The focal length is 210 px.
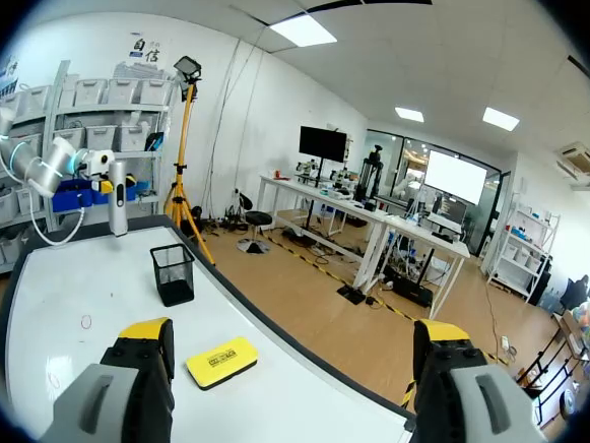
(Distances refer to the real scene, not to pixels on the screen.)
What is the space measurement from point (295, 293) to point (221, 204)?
1.69m

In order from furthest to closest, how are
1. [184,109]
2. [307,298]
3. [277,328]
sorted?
[184,109] > [307,298] > [277,328]

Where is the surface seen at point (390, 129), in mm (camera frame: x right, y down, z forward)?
(2559, -2495, 4983)

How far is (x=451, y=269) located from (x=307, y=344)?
1.54 m

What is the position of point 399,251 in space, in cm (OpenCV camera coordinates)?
(141.0, 39.2, 262.3)

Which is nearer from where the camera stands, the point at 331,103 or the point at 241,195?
the point at 241,195

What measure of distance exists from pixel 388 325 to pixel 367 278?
546mm

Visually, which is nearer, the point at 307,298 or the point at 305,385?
the point at 305,385

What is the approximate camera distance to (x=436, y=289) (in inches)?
83.66

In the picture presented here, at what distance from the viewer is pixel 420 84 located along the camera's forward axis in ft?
7.66

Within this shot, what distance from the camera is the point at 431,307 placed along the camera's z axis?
68.69 inches

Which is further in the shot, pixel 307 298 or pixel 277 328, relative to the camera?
pixel 307 298

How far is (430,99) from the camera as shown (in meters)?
2.66

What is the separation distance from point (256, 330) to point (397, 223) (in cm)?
163.0

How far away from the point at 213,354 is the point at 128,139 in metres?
1.86

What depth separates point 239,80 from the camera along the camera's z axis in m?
2.32

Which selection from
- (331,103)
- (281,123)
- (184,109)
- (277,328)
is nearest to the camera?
(277,328)

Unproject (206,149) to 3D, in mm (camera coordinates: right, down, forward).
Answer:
(-1076, -885, 2362)

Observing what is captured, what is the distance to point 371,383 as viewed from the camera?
939 mm

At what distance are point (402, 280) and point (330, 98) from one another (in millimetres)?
3665

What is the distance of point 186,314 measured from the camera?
1.135ft

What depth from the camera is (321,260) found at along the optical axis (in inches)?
93.02

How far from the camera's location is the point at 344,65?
2.56 metres
